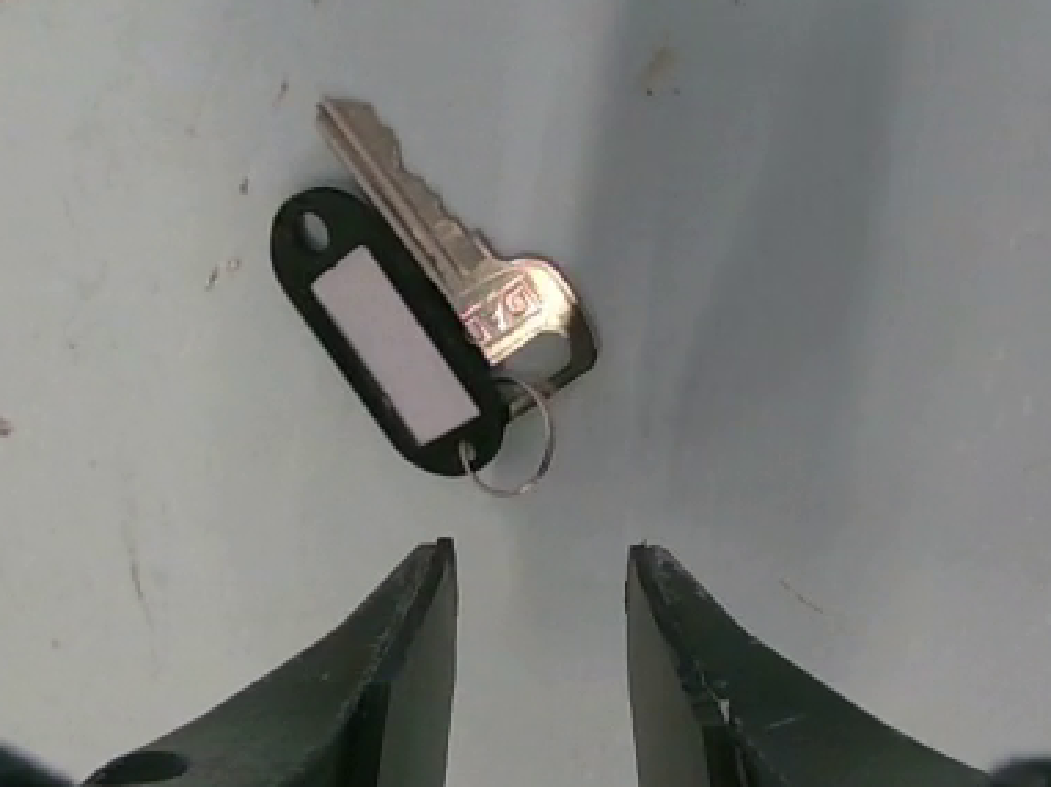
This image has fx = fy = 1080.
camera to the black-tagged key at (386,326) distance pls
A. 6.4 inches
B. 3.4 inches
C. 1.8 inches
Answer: A. 6.4 inches
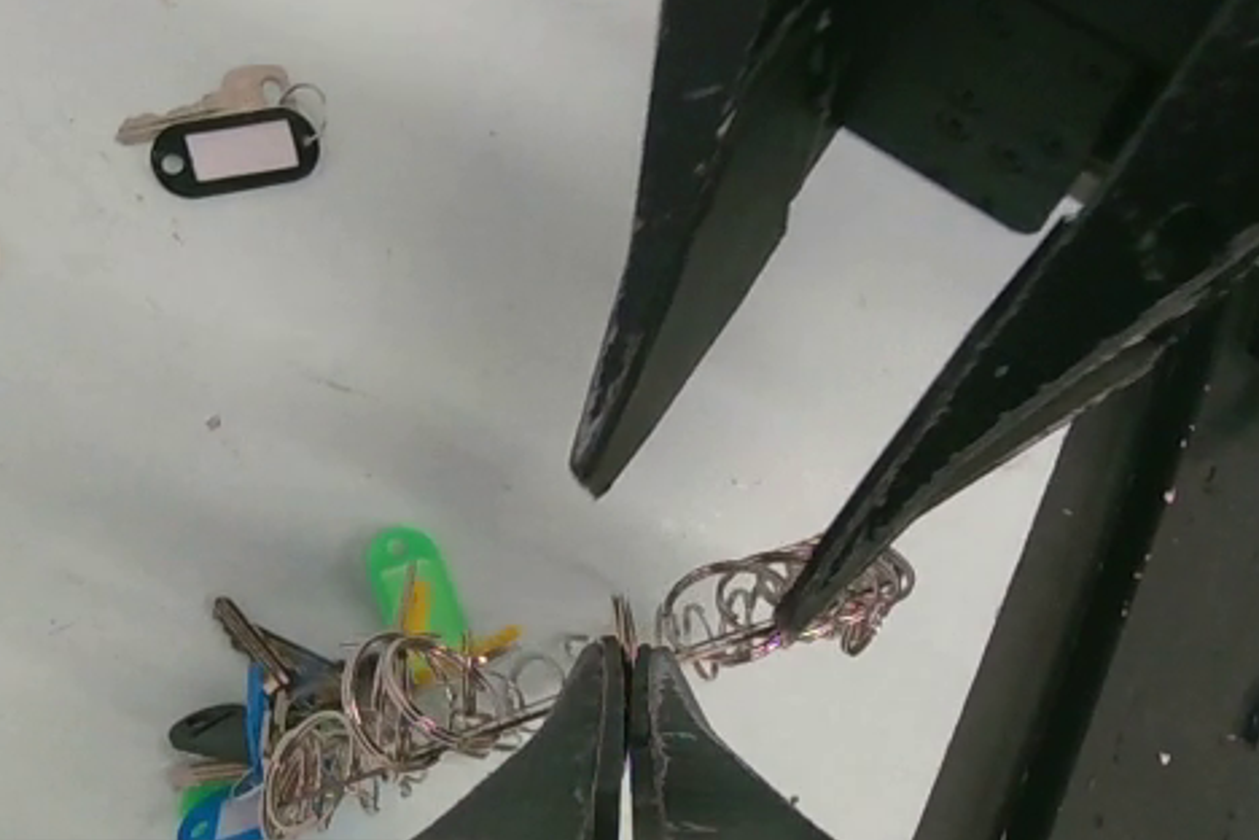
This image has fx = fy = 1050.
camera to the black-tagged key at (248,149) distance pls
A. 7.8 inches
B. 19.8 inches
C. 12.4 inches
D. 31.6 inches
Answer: C. 12.4 inches
